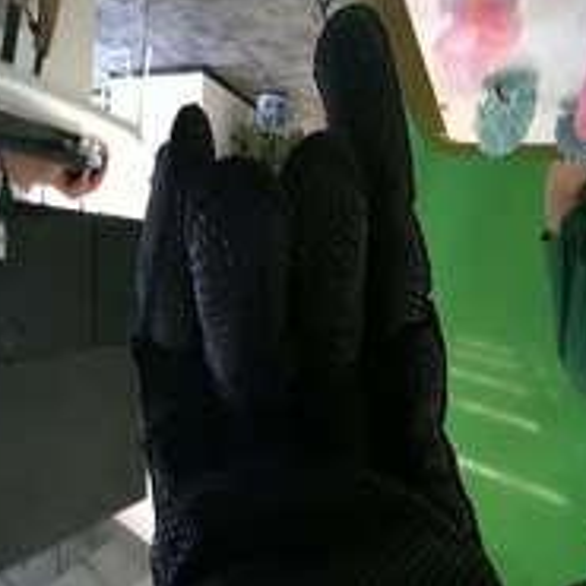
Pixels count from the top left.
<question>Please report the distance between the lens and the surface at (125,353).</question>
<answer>772 mm</answer>
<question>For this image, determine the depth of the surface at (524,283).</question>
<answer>1115 mm</answer>
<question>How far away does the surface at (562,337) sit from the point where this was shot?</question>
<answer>834 mm</answer>
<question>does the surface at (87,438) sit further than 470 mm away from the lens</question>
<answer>yes</answer>
